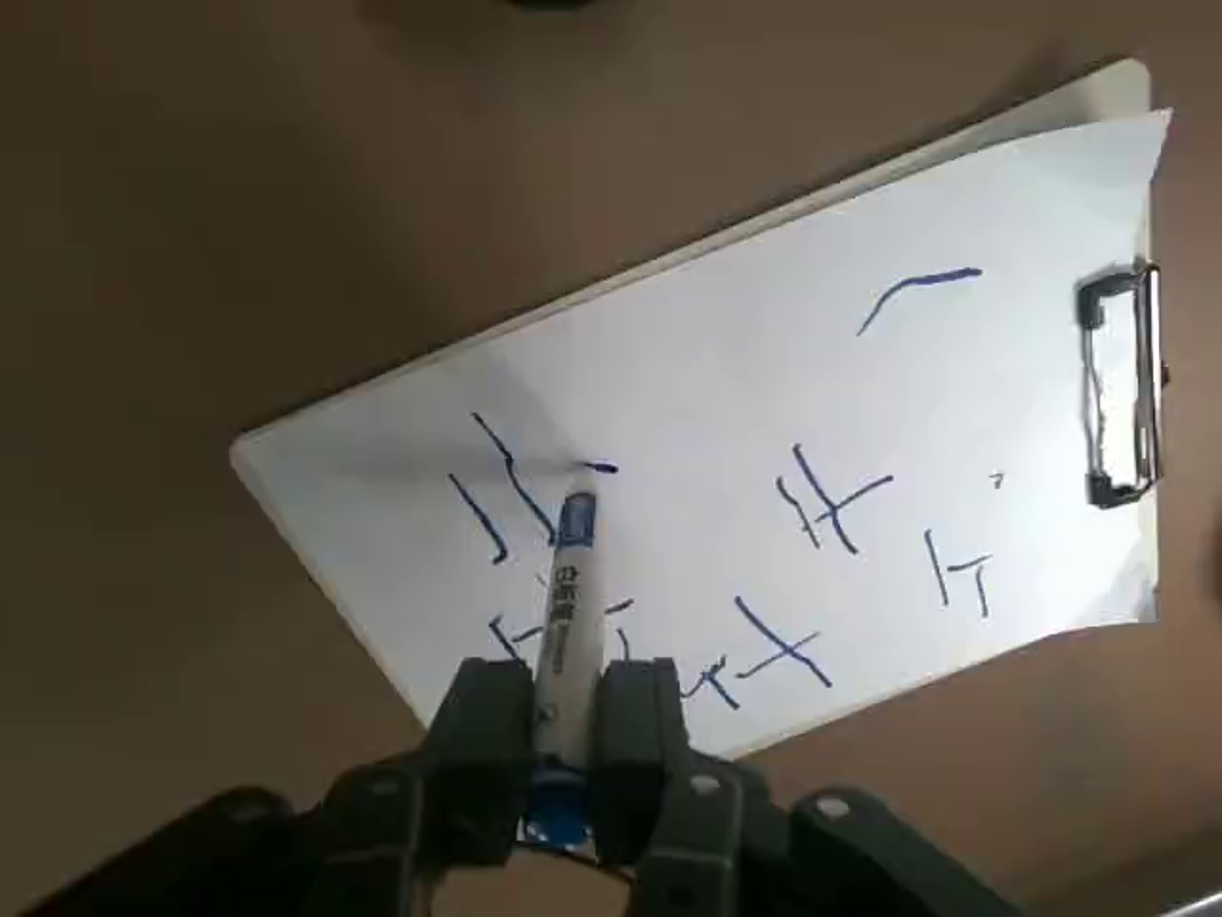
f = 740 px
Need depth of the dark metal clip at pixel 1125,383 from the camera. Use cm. The estimated depth of the dark metal clip at pixel 1125,383 from the camera is 26.7 cm.
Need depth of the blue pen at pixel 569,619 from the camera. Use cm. The estimated depth of the blue pen at pixel 569,619 from the camera is 15.5 cm.
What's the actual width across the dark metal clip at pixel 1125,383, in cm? In reality, the dark metal clip at pixel 1125,383 is 3.1 cm wide.
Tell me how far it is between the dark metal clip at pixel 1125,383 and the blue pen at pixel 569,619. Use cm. The straight-line distance between the dark metal clip at pixel 1125,383 and the blue pen at pixel 569,619 is 23.4 cm.
